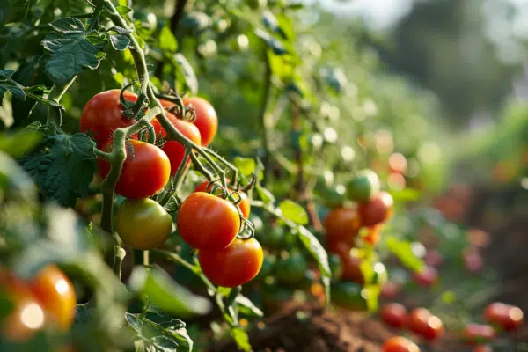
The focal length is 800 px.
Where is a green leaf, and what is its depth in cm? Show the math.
Location: (166, 293)
Endpoints: (130, 275), (207, 312)
Apparent span = √((207 − 130)² + (312 − 275)²) = 85 px
Physical span ≈ 5.8 cm
Distance = focal length × physical span / apparent span = 800 × 5.8 / 85 = 54.6 cm
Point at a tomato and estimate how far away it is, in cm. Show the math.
Location: (139, 170)
Endpoints: (99, 168), (170, 171)
Apparent span = √((170 − 99)² + (171 − 168)²) = 71 px
Physical span ≈ 6.5 cm
Distance = focal length × physical span / apparent span = 800 × 6.5 / 71 = 73.2 cm
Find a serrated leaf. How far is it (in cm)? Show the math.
Location: (62, 166)
Endpoints: (44, 196), (83, 133)
Apparent span = √((83 − 44)² + (196 − 133)²) = 74 px
Physical span ≈ 6.7 cm
Distance = focal length × physical span / apparent span = 800 × 6.7 / 74 = 72.4 cm
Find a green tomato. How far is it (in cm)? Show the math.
Location: (363, 186)
Endpoints: (348, 197), (377, 175)
Apparent span = √((377 − 348)² + (197 − 175)²) = 36 px
Physical span ≈ 5.5 cm
Distance = focal length × physical span / apparent span = 800 × 5.5 / 36 = 122.2 cm
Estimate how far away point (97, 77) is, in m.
0.894
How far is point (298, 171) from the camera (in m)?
1.313
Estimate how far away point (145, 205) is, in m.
0.751
